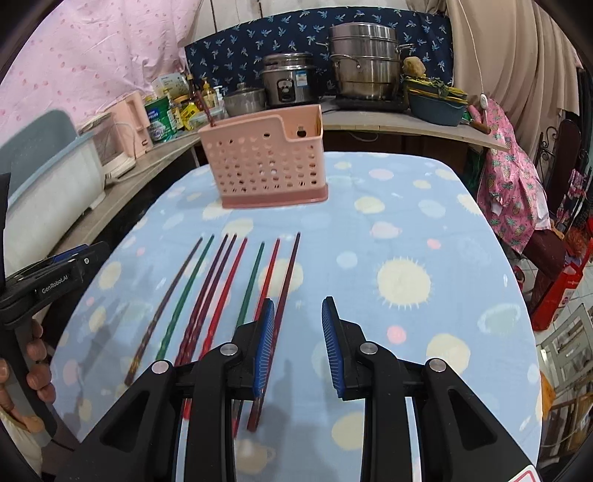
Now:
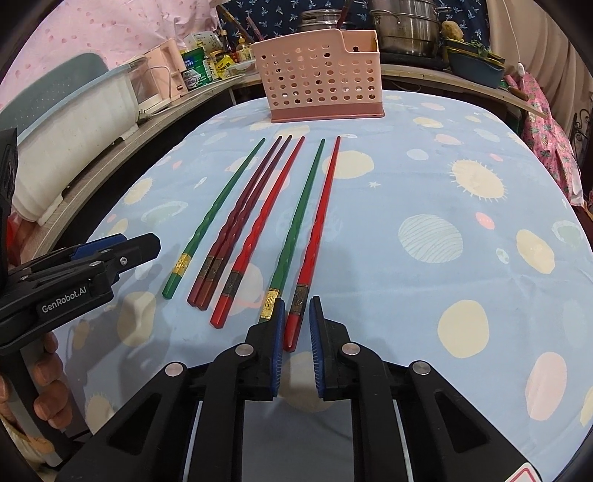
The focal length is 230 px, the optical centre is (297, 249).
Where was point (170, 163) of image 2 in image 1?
[135, 247]
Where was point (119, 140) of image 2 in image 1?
[89, 210]
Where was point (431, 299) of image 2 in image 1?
[329, 411]
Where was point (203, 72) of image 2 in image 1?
[168, 124]
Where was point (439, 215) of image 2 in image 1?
hidden
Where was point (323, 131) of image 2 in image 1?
[264, 229]
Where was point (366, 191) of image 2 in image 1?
[291, 312]
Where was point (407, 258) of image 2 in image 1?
[315, 378]
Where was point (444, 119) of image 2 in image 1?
[388, 196]
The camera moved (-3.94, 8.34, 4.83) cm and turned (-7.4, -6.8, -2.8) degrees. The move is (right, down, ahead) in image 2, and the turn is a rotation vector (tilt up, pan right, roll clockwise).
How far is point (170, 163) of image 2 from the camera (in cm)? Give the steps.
Same point in image 1: (135, 247)
Lens distortion: too large to triangulate
Estimated depth ≈ 33.4 cm
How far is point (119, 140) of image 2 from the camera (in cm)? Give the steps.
Same point in image 1: (89, 210)
Lens distortion: too large to triangulate
Estimated depth ≈ 37.7 cm
